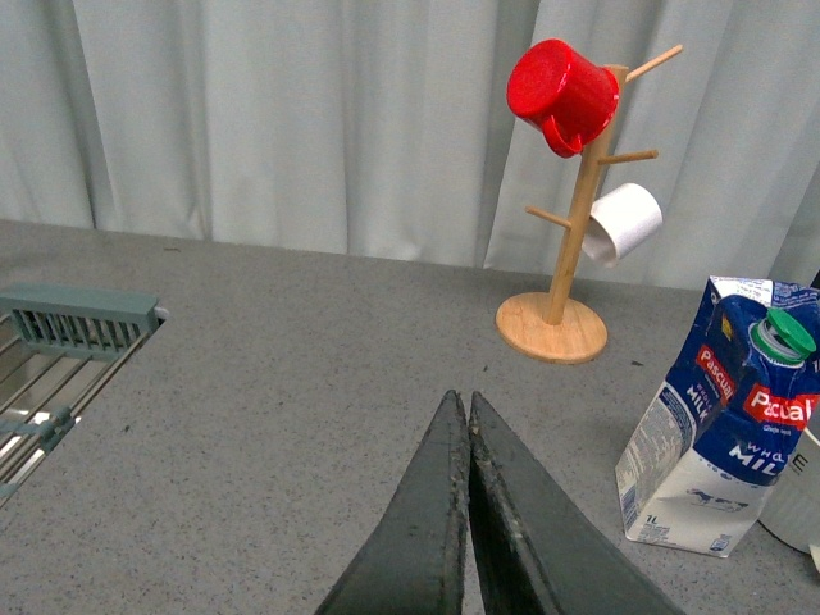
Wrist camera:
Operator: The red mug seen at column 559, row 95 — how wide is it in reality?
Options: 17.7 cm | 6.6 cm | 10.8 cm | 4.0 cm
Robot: 6.6 cm
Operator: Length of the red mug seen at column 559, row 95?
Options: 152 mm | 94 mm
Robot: 94 mm
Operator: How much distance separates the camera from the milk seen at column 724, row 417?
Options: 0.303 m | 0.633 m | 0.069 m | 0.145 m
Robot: 0.303 m
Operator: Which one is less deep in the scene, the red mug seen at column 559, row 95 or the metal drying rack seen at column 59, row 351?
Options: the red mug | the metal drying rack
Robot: the red mug
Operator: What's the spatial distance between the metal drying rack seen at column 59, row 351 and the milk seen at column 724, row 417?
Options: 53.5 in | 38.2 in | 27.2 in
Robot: 27.2 in
